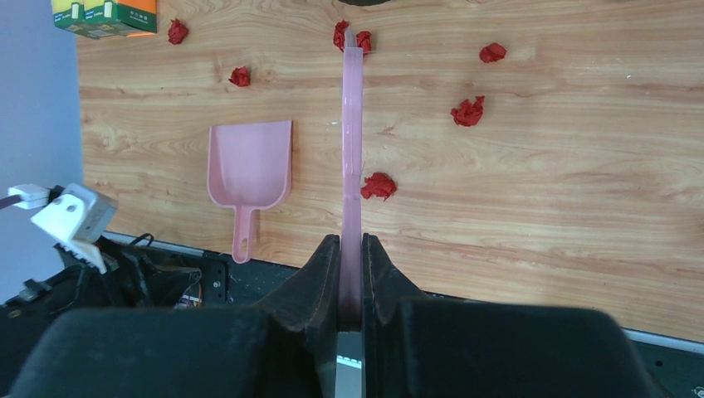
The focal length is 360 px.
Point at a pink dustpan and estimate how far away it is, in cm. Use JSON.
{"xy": [250, 147], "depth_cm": 53.4}
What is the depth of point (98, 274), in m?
0.323
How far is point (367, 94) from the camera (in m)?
0.462
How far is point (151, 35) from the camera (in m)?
0.579
